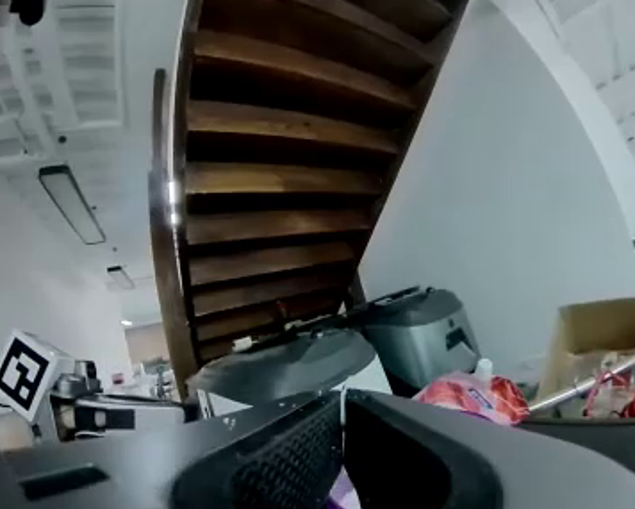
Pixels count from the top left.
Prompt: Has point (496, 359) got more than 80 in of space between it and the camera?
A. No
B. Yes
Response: A

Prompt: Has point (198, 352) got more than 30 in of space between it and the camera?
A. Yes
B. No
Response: A

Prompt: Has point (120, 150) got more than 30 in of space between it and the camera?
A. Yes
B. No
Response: A

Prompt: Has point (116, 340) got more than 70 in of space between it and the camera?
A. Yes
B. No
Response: A

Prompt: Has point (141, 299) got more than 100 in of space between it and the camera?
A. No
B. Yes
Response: B

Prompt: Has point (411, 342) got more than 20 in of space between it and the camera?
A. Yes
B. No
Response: A

